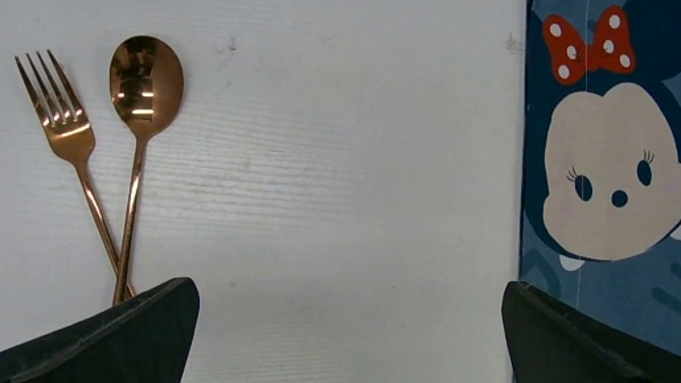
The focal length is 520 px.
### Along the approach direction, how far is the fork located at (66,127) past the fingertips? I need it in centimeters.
14.6

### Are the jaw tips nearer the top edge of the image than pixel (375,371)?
yes

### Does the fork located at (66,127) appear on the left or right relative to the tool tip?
left

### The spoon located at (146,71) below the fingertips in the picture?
no

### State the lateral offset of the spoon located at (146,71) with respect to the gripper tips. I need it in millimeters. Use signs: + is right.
-116

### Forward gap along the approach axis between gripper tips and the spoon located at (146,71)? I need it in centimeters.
16.0

